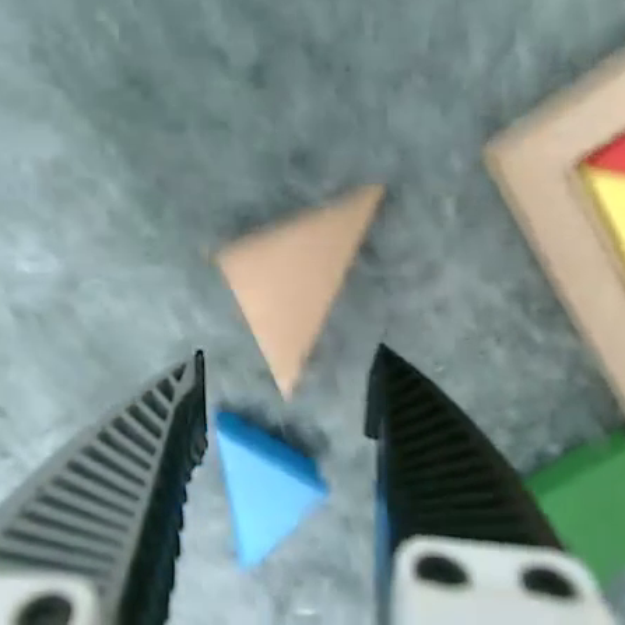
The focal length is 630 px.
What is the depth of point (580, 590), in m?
0.071
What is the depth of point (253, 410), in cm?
14.3
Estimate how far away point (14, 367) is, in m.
0.139
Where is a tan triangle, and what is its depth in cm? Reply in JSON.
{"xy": [297, 270], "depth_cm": 11.9}
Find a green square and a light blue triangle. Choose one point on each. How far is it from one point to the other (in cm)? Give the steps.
Green square: pixel (607, 504), depth ≈ 14.7 cm
Light blue triangle: pixel (264, 483), depth ≈ 14.3 cm
Gap across the image ≈ 7.9 cm
Depth gap = 14.7 − 14.3 = 0.4 cm
Distance = √(gap across the image² + depth gap²) = √(7.9² + 0.4²) = 7.9 cm
